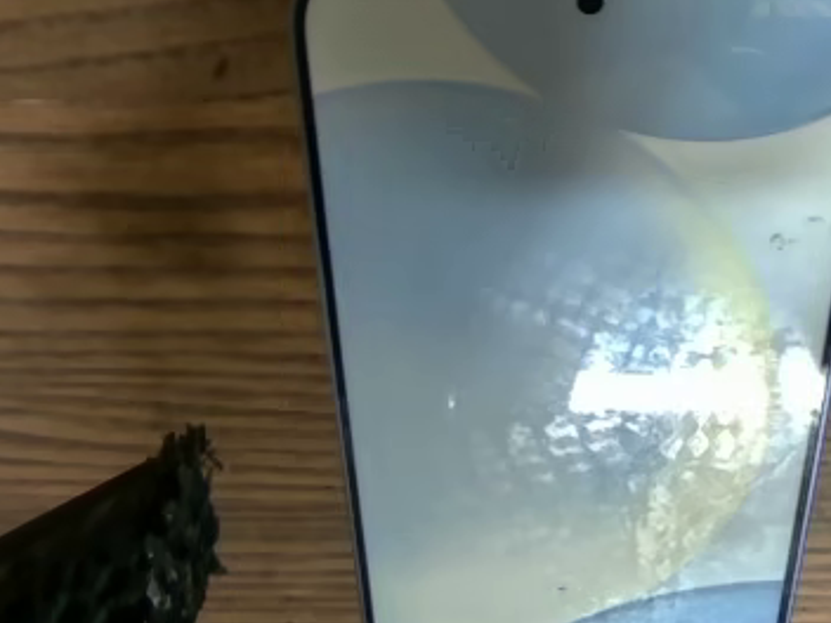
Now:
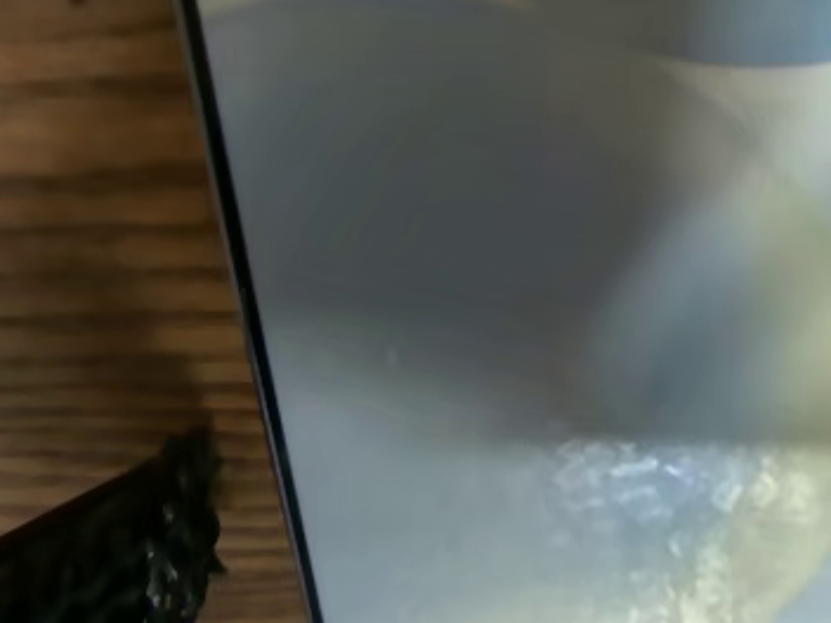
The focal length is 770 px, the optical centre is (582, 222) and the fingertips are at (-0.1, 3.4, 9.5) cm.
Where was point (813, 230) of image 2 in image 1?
[733, 253]
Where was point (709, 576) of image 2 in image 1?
[658, 510]
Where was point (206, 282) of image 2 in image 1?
[293, 278]
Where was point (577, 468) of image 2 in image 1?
[561, 423]
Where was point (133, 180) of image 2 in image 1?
[246, 202]
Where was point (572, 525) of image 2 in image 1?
[556, 466]
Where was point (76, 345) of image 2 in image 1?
[192, 321]
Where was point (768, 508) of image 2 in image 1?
[702, 457]
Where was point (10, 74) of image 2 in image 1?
[165, 124]
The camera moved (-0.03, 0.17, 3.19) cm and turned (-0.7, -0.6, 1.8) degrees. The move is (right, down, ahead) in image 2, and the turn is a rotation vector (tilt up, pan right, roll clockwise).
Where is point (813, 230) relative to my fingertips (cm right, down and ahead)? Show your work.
Match in image 1: (733, 253)
Lens distortion: small
With the camera's turn undone = (733, 253) rotated by (0.7, 0.6, -1.8) degrees = (742, 239)
Shift in x = 742 − 813 = -71 px
Pixels from centre = 742 − 582 = 160 px
Depth = (focal length × move right − pixels from centre × move ahead) ÷ shift = (770 × (-0.03) − 160 × 3.19) ÷ (-71) = (-23.1 − 510.4) ÷ (-71) = -533.5 ÷ (-71) = 7.5 cm
Right of the camera = (x − centre x) × depth ÷ focal length = (813 − 582) × 7.5 ÷ 770 = 2.2 cm
Down from the camera = (y − centre y) × depth ÷ focal length = (230 − 222) × 7.5 ÷ 770 = 0.1 cm
From the fingertips = (right, down, depth) − fingertips = (2.2, 0.1, 7.5) − (-0.1, 3.4, 9.5) = (2.3, -3.3, -2.0) cm
Would closing now pinch that exact spot? no
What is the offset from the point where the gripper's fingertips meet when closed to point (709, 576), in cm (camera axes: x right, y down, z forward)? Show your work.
Match in image 1: (658, 510)
Lens distortion: small
With the camera's turn undone = (658, 510) rotated by (0.7, 0.6, -1.8) degrees = (675, 497)
Shift in y = 497 − 576 = -79 px
Pixels from centre = 497 − 222 = 275 px
Depth = (focal length × move down − pixels from centre × move ahead) ÷ shift = (770 × 0.17 − 275 × 3.19) ÷ (-79) = (130.9 − 877.25) ÷ (-79) = -746.35 ÷ (-79) = 9.4 cm
Right of the camera = (x − centre x) × depth ÷ focal length = (709 − 582) × 9.4 ÷ 770 = 1.6 cm
Down from the camera = (y − centre y) × depth ÷ focal length = (576 − 222) × 9.4 ÷ 770 = 4.3 cm
From the fingertips = (right, down, depth) − fingertips = (1.6, 4.3, 9.4) − (-0.1, 3.4, 9.5) = (1.7, 0.9, -0.1) cm
Would closing now pinch that exact spot? yes
